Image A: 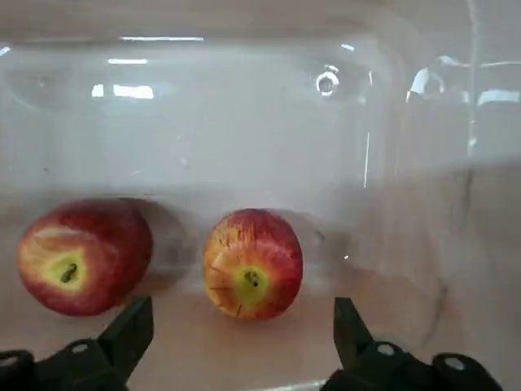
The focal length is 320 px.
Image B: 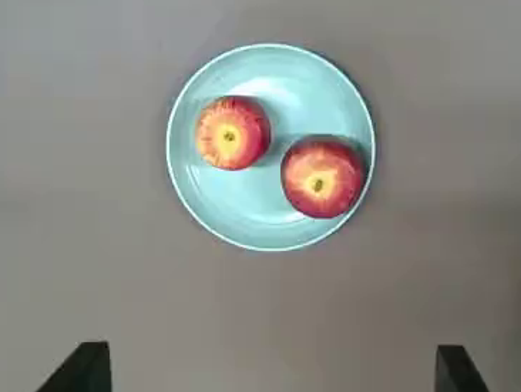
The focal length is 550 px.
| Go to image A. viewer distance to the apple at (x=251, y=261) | 18.3 cm |
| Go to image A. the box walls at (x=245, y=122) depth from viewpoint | 23.0 cm |
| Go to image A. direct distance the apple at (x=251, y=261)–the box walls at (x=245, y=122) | 10.4 cm |
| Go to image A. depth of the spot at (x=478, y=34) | 12.9 cm |
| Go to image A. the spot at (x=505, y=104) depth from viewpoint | 12.2 cm |
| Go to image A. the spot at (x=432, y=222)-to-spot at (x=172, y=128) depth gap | 6.4 cm |
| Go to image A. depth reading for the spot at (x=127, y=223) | 20.8 cm |
